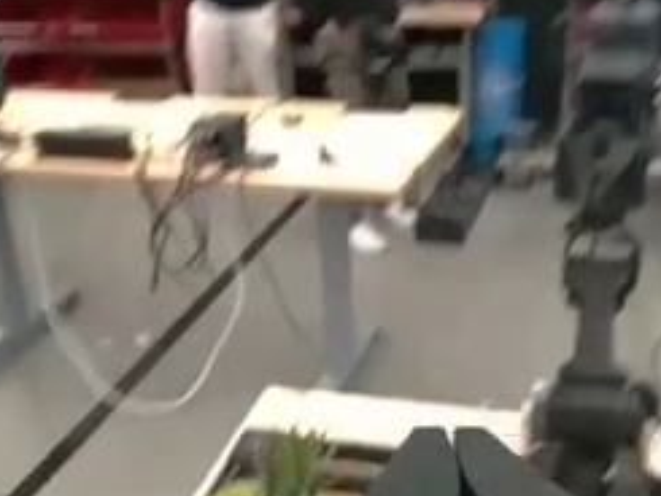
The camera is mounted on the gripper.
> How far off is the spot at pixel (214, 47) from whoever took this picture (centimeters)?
roughly 466.0 cm
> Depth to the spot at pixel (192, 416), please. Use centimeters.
roughly 277.4 cm
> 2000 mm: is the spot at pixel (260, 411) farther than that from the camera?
no
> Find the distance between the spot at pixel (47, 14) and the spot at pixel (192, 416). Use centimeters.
roughly 348.3 cm
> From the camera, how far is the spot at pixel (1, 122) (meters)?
roughly 2.796 m
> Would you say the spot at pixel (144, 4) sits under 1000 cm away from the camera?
yes
